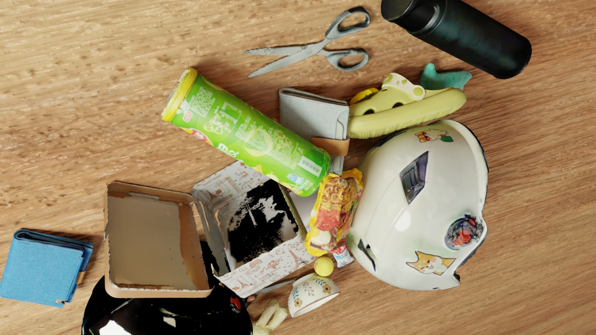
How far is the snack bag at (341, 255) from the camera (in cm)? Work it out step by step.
Edges: (338, 243), (349, 264)
True size across the line of sight ≈ 4.9 cm
Size in the image = √((349 - 338)² + (264 - 243)²) = 24 px
Focal length ≈ 430 px
Depth = focal length × true size / size in the image = 430 × 4.9 / 24 = 87.8 cm
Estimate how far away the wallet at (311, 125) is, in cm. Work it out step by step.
Edges: (279, 89), (340, 174)
True size across the line of sight ≈ 14.8 cm
Size in the image = √((340 - 279)² + (174 - 89)²) = 105 px
Depth = focal length × true size / size in the image = 430 × 14.8 / 105 = 60.6 cm
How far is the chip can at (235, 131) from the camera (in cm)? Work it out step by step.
Edges: (172, 91), (321, 179)
True size across the line of sight ≈ 22.1 cm
Size in the image = √((321 - 172)² + (179 - 91)²) = 173 px
Depth = focal length × true size / size in the image = 430 × 22.1 / 173 = 54.9 cm
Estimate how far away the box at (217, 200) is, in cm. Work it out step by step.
Edges: (105, 264), (314, 257)
True size across the line of sight ≈ 29.1 cm
Size in the image = √((314 - 105)² + (264 - 257)²) = 209 px
Depth = focal length × true size / size in the image = 430 × 29.1 / 209 = 59.9 cm
